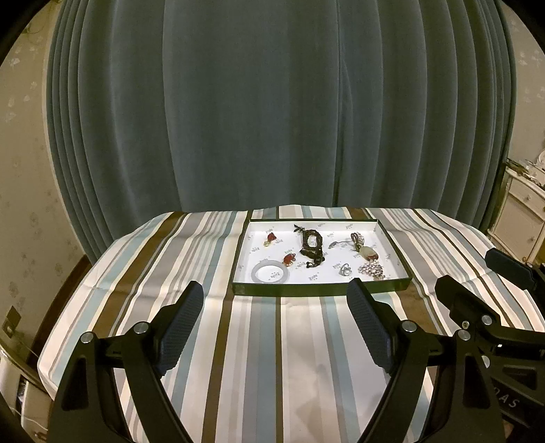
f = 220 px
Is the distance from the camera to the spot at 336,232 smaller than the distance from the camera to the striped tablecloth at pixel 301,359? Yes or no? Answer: no
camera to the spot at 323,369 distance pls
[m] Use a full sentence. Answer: Measured from the camera, the spot at 323,369 is 0.232 meters away.
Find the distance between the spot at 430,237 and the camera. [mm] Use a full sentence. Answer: From where the picture was taken, the spot at 430,237 is about 470 millimeters away.
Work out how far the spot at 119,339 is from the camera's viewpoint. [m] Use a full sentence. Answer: Looking through the camera, the spot at 119,339 is about 0.063 meters away.
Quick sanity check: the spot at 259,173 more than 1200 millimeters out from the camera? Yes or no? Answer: no
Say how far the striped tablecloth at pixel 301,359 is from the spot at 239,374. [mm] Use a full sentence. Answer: The Euclidean distance from the striped tablecloth at pixel 301,359 to the spot at 239,374 measures 88 millimeters.
